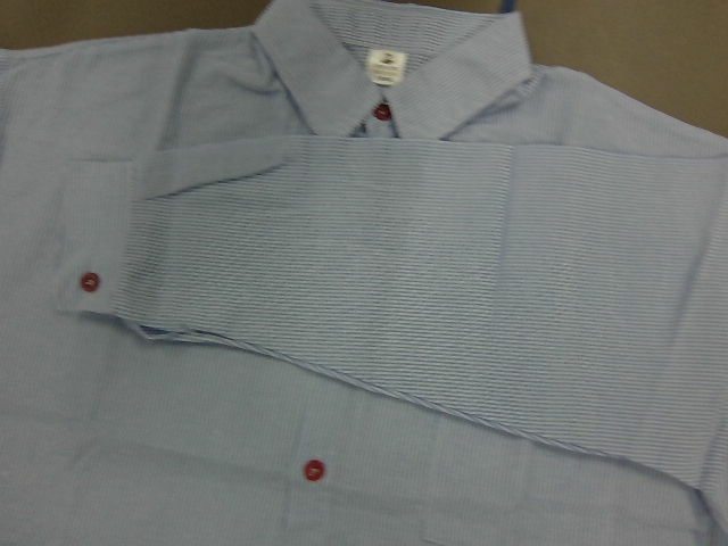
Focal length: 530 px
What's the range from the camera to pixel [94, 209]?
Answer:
Around 352mm.
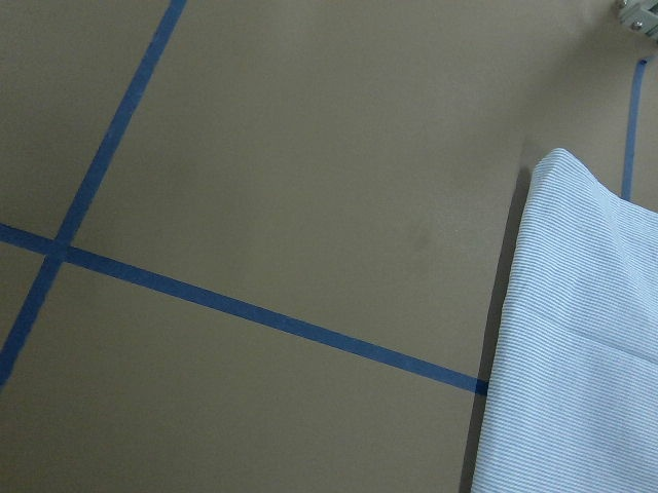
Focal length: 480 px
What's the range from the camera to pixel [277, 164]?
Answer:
Around 331mm.
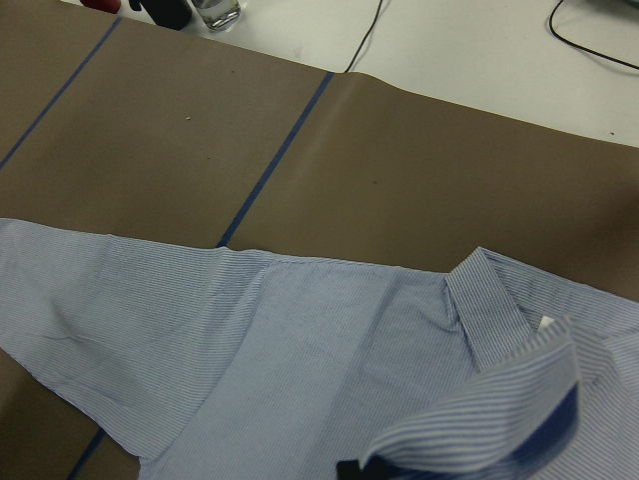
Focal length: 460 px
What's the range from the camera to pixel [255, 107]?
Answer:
Around 569mm.
